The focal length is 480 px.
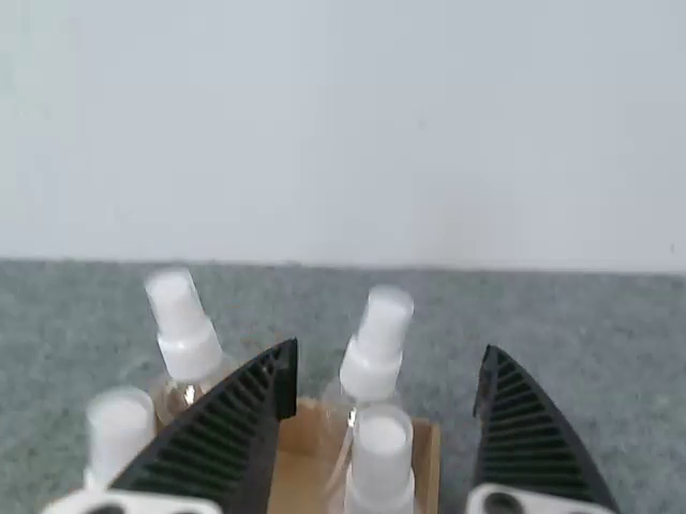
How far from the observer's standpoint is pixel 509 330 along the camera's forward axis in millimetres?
377

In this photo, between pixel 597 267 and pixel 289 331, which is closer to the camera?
pixel 289 331

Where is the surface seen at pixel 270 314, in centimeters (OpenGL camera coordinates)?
(-6.5, -4.5, -38.3)

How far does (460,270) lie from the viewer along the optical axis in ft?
1.429

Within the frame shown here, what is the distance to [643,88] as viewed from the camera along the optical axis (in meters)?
0.343

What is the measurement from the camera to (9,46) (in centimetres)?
32.0

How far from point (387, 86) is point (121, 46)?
0.180 meters

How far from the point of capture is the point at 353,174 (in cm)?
38.4

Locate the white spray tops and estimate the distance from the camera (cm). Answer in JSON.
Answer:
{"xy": [378, 335], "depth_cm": 18.6}

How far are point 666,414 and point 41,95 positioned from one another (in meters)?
0.480

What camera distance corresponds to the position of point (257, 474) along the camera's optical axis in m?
0.095

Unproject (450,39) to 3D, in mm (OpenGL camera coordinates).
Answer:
(65, 145, -321)

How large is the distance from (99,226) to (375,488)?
355 millimetres

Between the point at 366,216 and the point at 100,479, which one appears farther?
the point at 366,216

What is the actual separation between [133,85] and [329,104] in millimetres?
137

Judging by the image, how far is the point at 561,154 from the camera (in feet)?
1.228

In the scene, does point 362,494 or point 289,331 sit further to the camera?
point 289,331

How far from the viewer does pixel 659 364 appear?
352 millimetres
